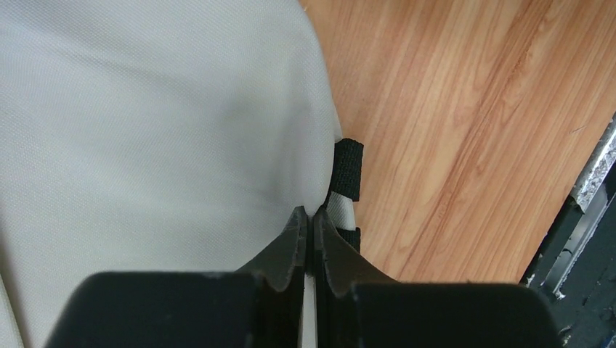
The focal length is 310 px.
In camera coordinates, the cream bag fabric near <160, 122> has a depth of 15 centimeters.
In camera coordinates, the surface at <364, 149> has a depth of 17 centimeters.
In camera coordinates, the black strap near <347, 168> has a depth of 16 centimeters.
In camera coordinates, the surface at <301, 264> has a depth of 9 centimeters.
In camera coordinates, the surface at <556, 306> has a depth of 18 centimeters.
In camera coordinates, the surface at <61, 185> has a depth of 15 centimeters.
